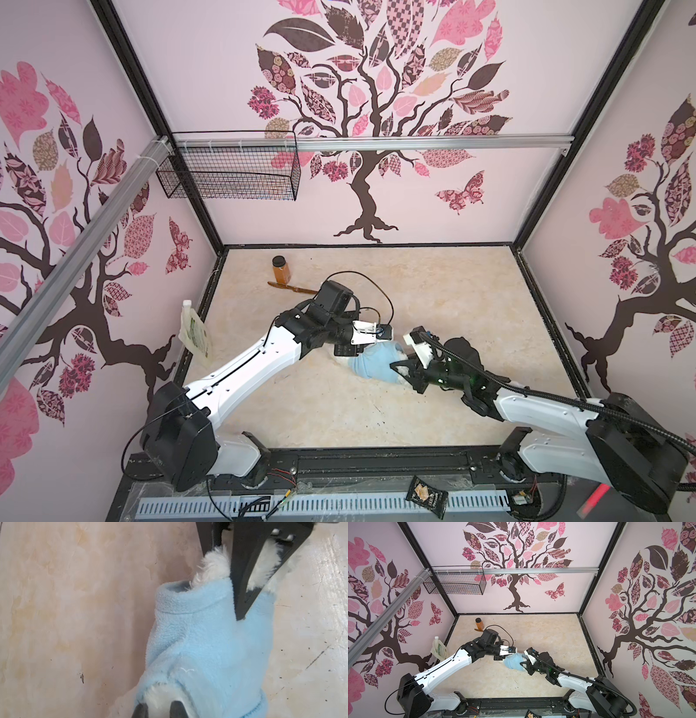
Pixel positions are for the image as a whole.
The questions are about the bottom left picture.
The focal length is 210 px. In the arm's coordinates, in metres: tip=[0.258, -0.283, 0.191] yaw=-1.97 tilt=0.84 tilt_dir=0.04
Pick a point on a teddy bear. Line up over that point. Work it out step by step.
Teddy bear: at (212, 567)
Spot straight below the gripper: (163, 712)
Error right in the picture ≈ 0.026 m
Error up in the picture ≈ 0.080 m
Picture right, in the arm's axes = (cos(yaw), sin(yaw)) = (cos(-1.97), sin(-1.97)) = (-0.389, -0.921)
Picture up, in the arm's axes = (-sin(yaw), cos(yaw)) = (0.921, -0.389)
Move = error right * picture right + error up * picture up = 0.026 * (-0.389, -0.921) + 0.080 * (0.921, -0.389) = (0.064, -0.055) m
Goal = tip + move = (0.258, -0.283) + (0.064, -0.055) = (0.322, -0.338) m
Distance to move = sqrt(0.064^2 + (-0.055)^2) = 0.084 m
Lined up to begin with (within 0.02 m)? 0.084 >= 0.02, so no
